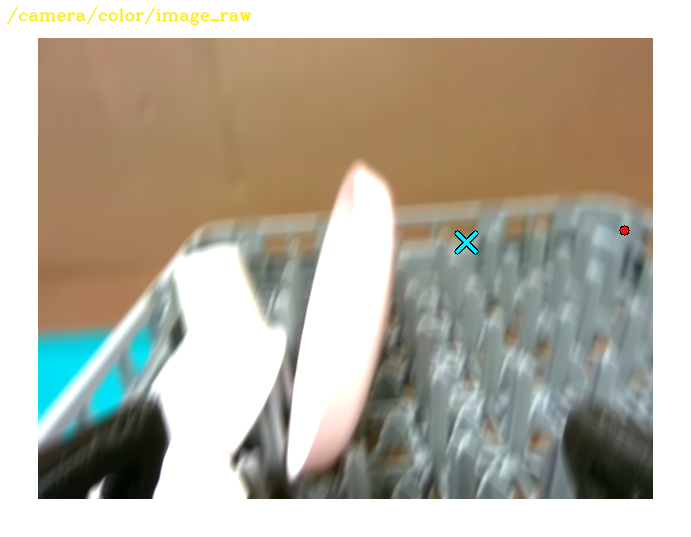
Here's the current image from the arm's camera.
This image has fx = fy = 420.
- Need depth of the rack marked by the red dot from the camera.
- It's roughly 43.7 centimeters from the lens.
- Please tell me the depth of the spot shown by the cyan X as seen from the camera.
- I'd say 48.2 centimeters.
